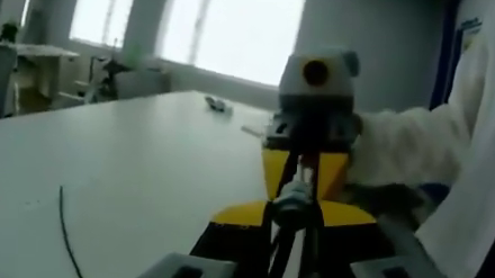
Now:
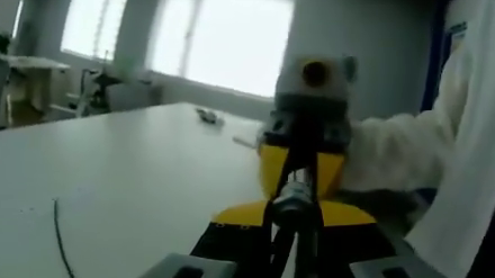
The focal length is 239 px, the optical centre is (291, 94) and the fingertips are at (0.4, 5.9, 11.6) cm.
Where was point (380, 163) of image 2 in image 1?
[395, 157]
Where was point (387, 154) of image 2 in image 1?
[402, 148]
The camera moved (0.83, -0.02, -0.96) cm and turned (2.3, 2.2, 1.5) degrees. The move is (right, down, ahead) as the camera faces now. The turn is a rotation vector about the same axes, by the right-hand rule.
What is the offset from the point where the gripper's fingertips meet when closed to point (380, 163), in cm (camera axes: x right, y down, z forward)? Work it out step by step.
Same point in image 1: (395, 157)
Lens distortion: too large to triangulate
Estimated depth ≈ 32.1 cm
Right of the camera ≈ 13.1 cm
Down from the camera ≈ 10.2 cm
Offset = (right, down, depth) - fingertips = (13.1, 10.2, 32.1) - (0.4, 5.9, 11.6) = (12.7, 4.3, 20.5) cm
Between the fingers? no
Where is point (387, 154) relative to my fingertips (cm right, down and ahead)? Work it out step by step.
Same point in image 1: (402, 148)
Lens distortion: too large to triangulate
Estimated depth ≈ 32.0 cm
Right of the camera ≈ 14.1 cm
Down from the camera ≈ 8.8 cm
Offset = (right, down, depth) - fingertips = (14.1, 8.8, 32.0) - (0.4, 5.9, 11.6) = (13.7, 2.9, 20.4) cm
Between the fingers? no
